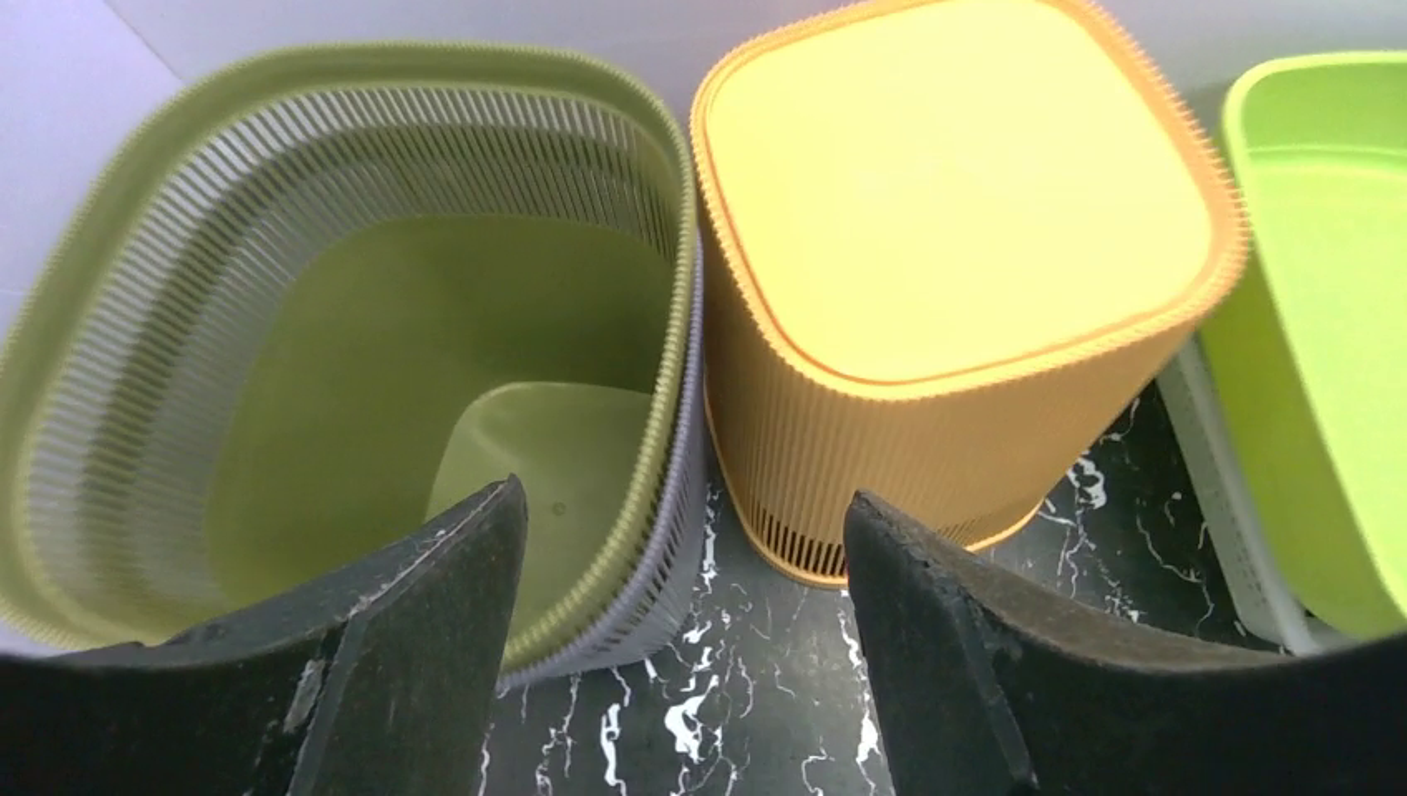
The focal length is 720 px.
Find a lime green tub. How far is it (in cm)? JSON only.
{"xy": [1331, 302], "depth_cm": 46.6}
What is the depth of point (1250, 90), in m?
0.409
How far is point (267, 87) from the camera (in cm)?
30.8
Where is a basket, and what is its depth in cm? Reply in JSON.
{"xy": [354, 322], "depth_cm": 40.8}
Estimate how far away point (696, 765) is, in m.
0.492
